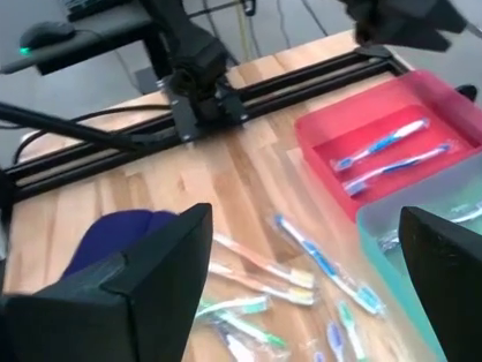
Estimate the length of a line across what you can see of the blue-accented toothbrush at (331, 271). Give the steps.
Real span ≈ 18.0 cm
Edge pixels: (277, 216), (373, 314)
Span in the image = √((373 - 277)² + (314 - 216)²) = 137 px
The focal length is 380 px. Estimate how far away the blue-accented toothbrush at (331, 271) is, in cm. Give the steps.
Depth = focal length × real span / span in the image = 380 × 18.0 / 137 = 49.9 cm
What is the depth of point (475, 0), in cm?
253.5
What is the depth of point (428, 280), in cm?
9.0
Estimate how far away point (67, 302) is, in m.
0.04
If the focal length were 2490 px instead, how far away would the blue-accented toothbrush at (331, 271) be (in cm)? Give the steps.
Depth = focal length × real span / span in the image = 2490 × 18.0 / 137 = 327.2 cm
